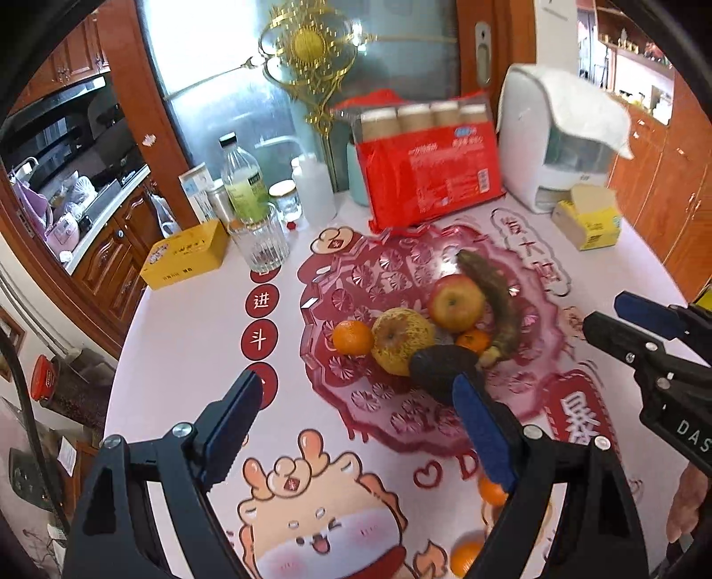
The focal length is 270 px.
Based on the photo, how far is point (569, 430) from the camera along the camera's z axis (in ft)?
0.704

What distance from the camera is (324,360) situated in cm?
25.1

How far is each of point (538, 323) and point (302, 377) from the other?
0.905ft

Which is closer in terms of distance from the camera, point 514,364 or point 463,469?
point 463,469

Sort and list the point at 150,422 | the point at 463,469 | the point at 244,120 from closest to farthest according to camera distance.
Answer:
the point at 463,469
the point at 150,422
the point at 244,120

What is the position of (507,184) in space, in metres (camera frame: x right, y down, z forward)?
(0.325, -0.250, 0.478)

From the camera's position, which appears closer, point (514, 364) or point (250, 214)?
point (514, 364)

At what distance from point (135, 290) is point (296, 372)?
54.11 inches

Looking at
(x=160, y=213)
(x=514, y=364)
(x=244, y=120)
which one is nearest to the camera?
(x=514, y=364)

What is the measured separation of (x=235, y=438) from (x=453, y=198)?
1.500 ft

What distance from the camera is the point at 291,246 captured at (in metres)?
0.462

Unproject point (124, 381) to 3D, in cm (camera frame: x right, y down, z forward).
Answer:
(-38.9, 13.3, 32.7)

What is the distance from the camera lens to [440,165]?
382 mm

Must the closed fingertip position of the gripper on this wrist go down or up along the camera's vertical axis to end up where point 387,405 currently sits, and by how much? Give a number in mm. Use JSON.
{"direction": "down", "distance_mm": 61}

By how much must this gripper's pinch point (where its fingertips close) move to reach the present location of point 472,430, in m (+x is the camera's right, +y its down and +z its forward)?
(0.045, 0.013, -0.043)

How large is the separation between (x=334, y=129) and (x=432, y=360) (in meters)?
0.483

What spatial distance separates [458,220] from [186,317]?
0.501 meters

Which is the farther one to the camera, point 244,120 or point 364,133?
point 244,120

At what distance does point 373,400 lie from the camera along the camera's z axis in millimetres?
243

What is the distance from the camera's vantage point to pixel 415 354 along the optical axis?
23.2cm

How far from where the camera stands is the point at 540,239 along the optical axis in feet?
1.311

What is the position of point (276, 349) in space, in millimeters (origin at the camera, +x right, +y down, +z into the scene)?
(-100, 60, 337)

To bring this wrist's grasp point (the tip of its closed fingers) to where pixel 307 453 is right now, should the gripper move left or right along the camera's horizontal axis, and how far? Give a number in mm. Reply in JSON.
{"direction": "left", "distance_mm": 48}

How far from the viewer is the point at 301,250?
45.1 centimetres

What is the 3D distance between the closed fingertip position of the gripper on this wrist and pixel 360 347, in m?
0.130

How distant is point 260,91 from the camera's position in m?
0.390
